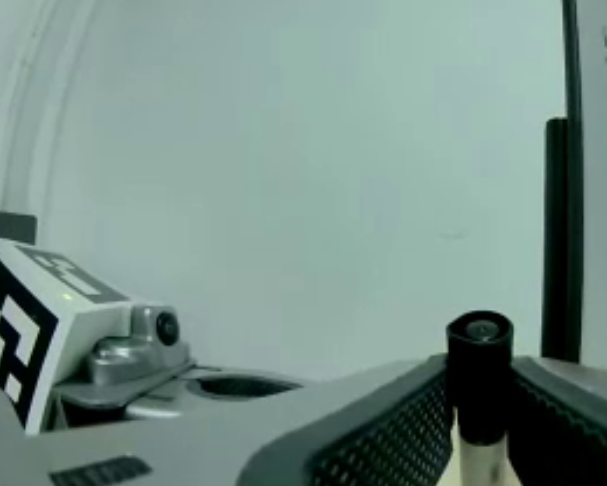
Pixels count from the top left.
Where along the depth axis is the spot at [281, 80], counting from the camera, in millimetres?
Looks like 1457 mm.
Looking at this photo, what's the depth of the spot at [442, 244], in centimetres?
It's roughly 124.2 cm from the lens.
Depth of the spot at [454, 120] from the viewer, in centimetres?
That's 120.0 cm.
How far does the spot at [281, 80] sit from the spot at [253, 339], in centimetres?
Roughly 105.6 cm.
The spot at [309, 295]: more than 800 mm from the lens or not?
Yep.
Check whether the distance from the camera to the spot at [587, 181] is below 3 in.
Nope.
